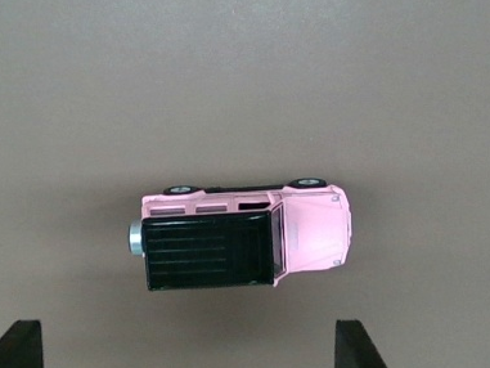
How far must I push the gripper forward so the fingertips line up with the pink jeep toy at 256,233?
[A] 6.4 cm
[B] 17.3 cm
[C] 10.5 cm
[C] 10.5 cm

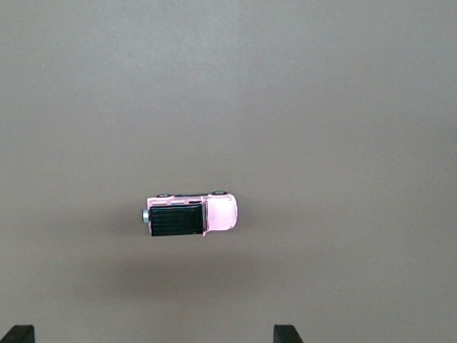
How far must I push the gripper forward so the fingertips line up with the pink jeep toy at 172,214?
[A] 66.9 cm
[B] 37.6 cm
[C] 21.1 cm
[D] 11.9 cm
[B] 37.6 cm

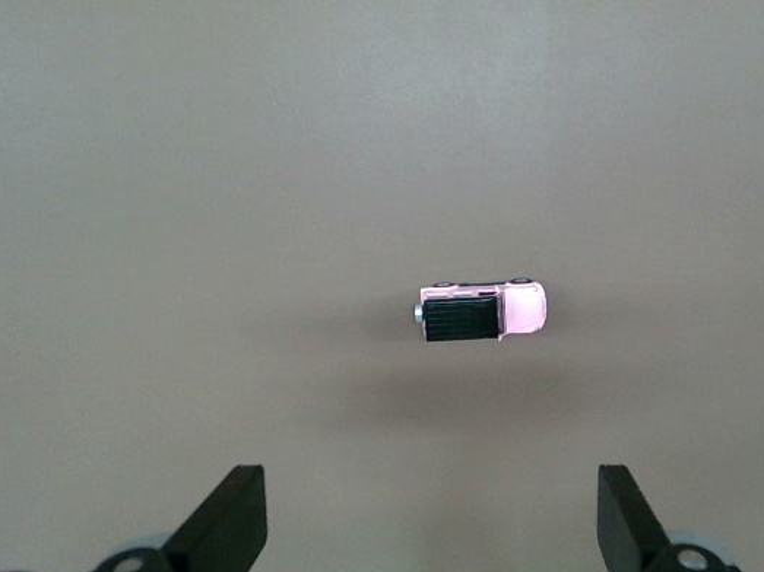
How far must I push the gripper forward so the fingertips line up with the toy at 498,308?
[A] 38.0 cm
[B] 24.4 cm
[A] 38.0 cm

